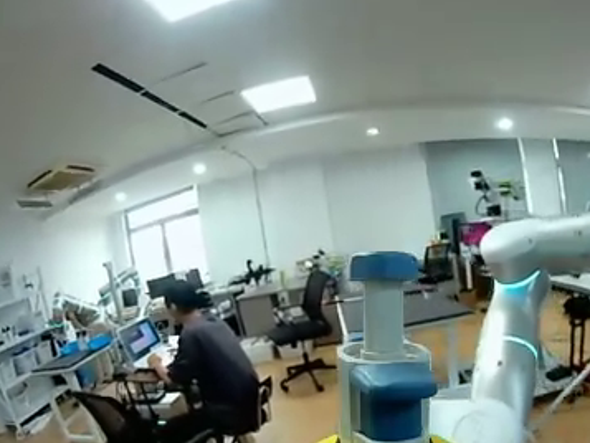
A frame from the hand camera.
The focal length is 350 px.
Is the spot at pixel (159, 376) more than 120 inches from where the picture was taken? nope
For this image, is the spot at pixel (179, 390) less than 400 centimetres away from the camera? yep
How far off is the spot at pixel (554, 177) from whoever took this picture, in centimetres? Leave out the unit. 482.4
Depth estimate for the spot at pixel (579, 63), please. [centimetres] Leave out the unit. 220.8
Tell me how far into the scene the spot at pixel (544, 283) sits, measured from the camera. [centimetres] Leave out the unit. 48.3
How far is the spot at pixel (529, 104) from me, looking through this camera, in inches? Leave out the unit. 134.2
